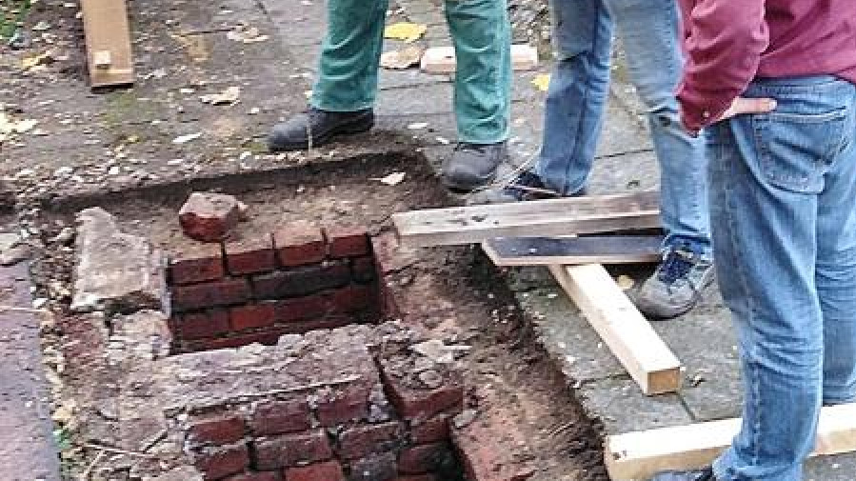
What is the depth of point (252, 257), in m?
4.910
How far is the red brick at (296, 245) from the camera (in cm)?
494.5
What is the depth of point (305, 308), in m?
5.012
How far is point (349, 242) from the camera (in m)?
4.980
